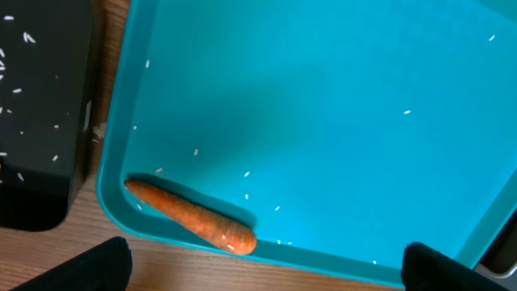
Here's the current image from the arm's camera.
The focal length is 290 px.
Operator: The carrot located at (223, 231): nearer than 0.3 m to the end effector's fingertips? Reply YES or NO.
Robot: YES.
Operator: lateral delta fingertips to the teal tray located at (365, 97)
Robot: Measured sideways from the fingers, the position of the teal tray located at (365, 97) is 8.8 cm to the right.
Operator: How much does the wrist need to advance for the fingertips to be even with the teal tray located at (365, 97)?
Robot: For the fingertips to be even with the teal tray located at (365, 97), the arm must advance 17.9 cm.
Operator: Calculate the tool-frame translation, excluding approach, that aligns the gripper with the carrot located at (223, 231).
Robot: In the tool frame, pointing the fingers straight at the carrot located at (223, 231) calls for a shift of 3.9 cm to the left and 10.4 cm down.
